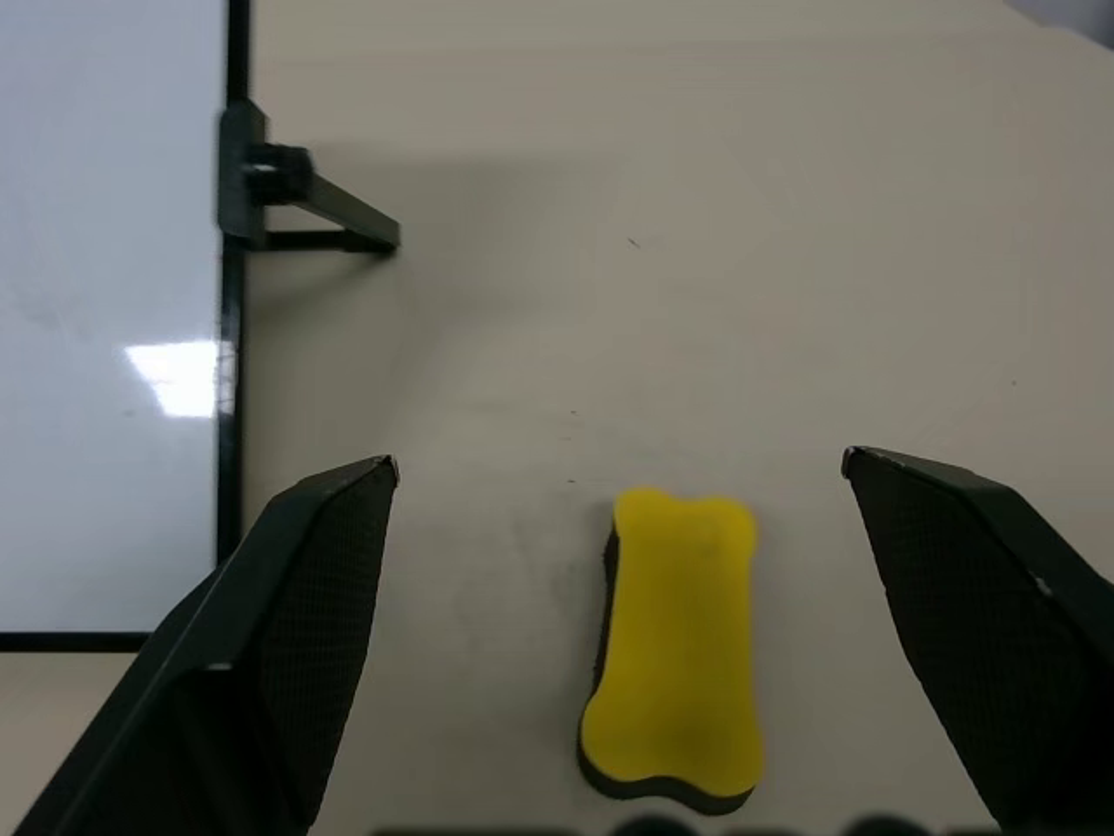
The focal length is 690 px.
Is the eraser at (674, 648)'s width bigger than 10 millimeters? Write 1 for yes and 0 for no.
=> 1
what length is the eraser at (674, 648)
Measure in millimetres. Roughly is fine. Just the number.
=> 71
